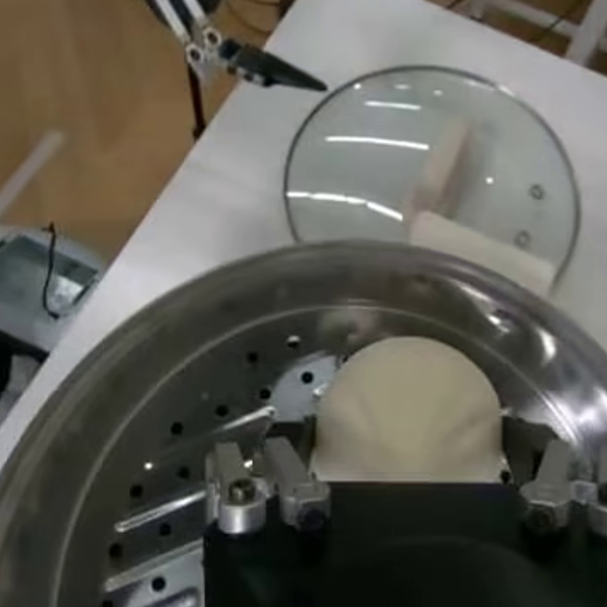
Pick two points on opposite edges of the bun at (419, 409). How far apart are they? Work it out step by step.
Physical size: about 7.6 cm
Endpoints: (317, 409), (500, 409)
Size in pixels = 500 - 317 = 183 px
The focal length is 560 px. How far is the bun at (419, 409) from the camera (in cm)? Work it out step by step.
Distance = focal length * physical size / size in pixels = 560 * 7.6 / 183 = 23.3 cm
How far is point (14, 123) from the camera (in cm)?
138.4
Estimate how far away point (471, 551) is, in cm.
13.1
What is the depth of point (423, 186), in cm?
47.4
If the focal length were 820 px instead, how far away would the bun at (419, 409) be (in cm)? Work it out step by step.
Distance = focal length * physical size / size in pixels = 820 * 7.6 / 183 = 34.1 cm
